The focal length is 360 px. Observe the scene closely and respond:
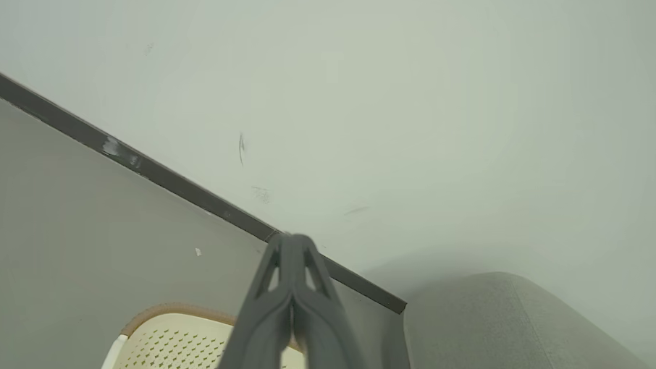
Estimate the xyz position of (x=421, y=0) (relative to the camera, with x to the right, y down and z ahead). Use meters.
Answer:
(0.121, -0.237, 0.468)

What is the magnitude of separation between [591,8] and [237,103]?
0.50 metres

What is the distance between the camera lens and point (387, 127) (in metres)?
0.58

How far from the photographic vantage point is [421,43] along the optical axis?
19.77 inches

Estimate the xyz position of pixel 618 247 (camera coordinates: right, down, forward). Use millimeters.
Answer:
(576, 124, 726)

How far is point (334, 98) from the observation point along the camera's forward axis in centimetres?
55.3

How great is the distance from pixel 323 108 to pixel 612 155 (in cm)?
47.5

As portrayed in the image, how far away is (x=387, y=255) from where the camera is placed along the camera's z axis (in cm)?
76.6

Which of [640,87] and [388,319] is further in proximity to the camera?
[388,319]

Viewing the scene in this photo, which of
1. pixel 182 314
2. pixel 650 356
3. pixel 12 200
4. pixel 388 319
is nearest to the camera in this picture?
pixel 182 314

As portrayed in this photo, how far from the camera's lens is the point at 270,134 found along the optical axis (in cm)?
59.5

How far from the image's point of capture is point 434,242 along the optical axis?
2.412ft

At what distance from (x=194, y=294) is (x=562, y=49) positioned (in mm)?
649

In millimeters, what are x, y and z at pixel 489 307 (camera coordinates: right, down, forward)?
(264, 202, 594)

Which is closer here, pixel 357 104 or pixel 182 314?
pixel 182 314

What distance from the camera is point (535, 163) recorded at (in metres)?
0.61

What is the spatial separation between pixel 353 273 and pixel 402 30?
1.699 feet

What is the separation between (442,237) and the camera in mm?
729

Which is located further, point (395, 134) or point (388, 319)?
point (388, 319)

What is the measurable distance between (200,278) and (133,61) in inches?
14.41

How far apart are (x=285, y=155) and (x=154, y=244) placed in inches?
10.57

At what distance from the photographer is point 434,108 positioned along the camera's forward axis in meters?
0.56

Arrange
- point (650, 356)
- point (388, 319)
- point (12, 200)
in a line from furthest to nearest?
point (650, 356)
point (388, 319)
point (12, 200)
